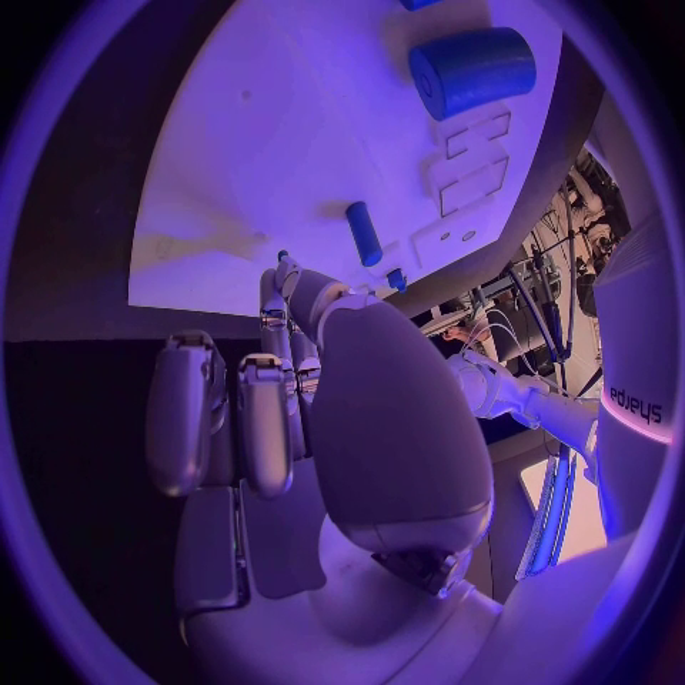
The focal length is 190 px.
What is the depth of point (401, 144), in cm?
9.9
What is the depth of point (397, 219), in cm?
17.3
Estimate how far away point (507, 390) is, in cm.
31.6
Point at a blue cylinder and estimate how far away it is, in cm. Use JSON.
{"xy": [364, 236], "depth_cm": 12.4}
